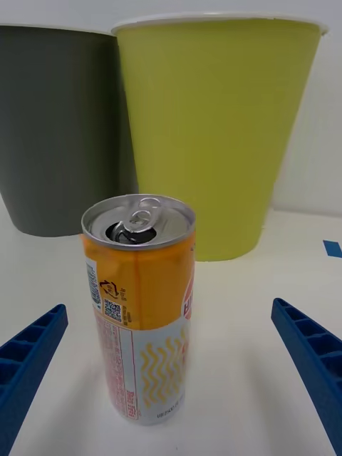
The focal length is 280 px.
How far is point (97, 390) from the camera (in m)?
0.19
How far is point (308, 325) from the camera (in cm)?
12.2
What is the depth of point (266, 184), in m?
0.29
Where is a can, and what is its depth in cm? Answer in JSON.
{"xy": [140, 266], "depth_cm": 11.0}
